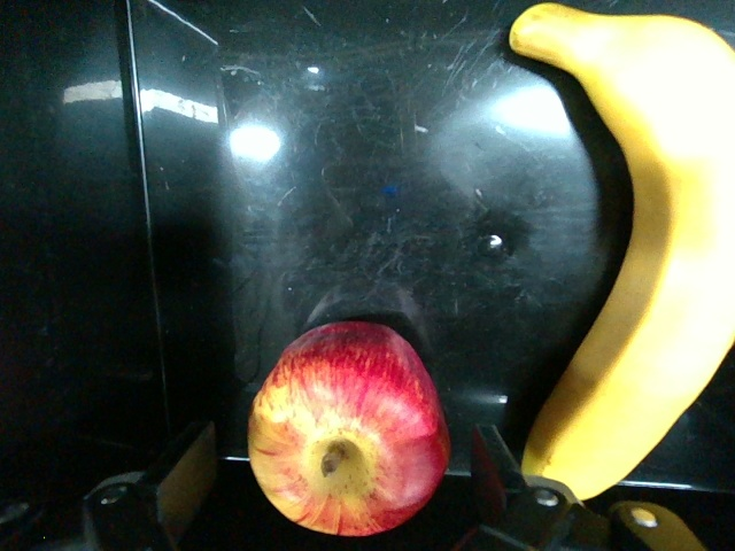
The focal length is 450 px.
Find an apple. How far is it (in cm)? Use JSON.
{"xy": [348, 435], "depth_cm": 13.6}
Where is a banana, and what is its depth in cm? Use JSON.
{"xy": [655, 74], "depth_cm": 13.9}
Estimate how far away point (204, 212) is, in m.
0.192
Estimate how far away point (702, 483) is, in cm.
20.1
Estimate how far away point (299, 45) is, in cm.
17.3
